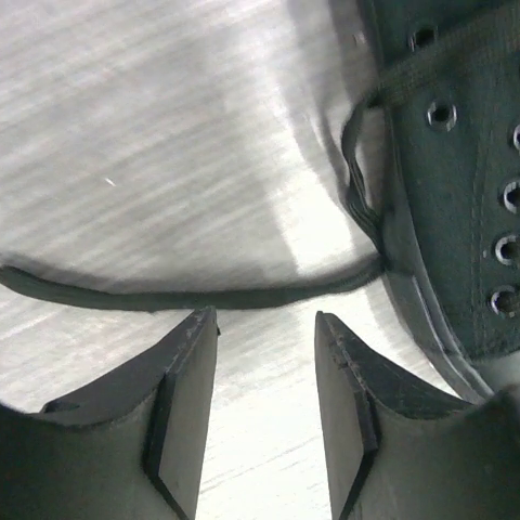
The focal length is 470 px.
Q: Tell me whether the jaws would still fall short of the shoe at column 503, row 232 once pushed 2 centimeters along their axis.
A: no
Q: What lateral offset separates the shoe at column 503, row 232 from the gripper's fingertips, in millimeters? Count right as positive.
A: 70
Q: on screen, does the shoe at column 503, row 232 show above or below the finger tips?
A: above
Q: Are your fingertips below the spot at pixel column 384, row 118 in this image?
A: yes
